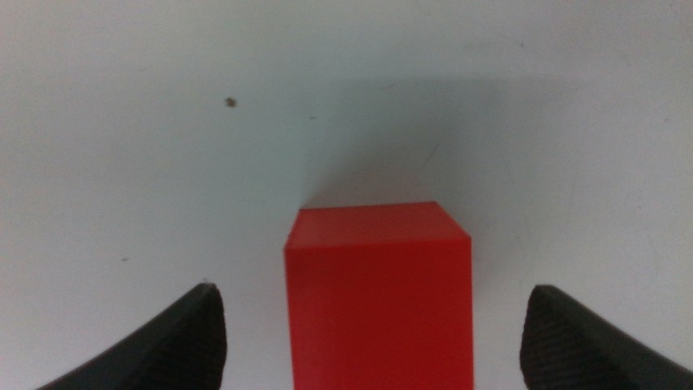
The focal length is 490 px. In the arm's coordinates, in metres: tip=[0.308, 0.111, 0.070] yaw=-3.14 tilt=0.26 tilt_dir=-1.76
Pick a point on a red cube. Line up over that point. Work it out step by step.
Red cube: at (379, 258)
Going straight down, the gripper lands at: (368, 325)
Error right in the image ≈ 0.003 m
Error up in the image ≈ 0.017 m
Image right, in the arm's axes = (cos(yaw), sin(yaw)) = (cos(-3.14), sin(-3.14)) = (-1.000, -0.002)
Image up, in the arm's axes = (-sin(yaw), cos(yaw)) = (0.002, -1.000)
Move = error right × image right + error up × image up = 0.003 × (-1.000, -0.002) + 0.017 × (0.002, -1.000) = (-0.003, -0.017) m
Target = tip + move = (0.308, 0.111) + (-0.003, -0.017) = (0.305, 0.094) m
Distance to move = √((-0.003)² + (-0.017)²) = 0.017 m
Lined up before moving (within 0.02 m)? 0.017 < 0.02, so yes
